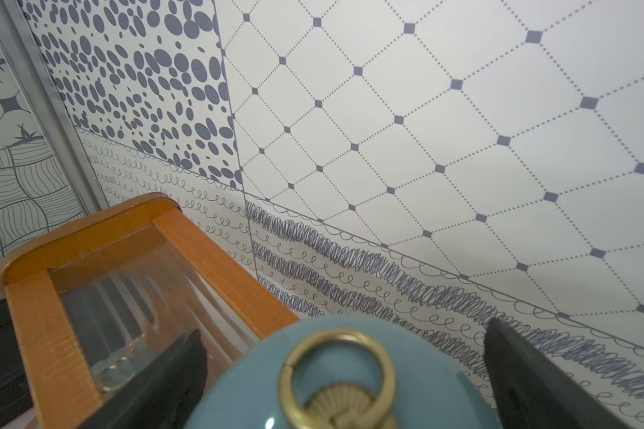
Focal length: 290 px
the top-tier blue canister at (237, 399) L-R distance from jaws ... left: 0.9in
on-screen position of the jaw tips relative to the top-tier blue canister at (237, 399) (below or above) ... above
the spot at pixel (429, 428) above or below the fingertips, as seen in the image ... below
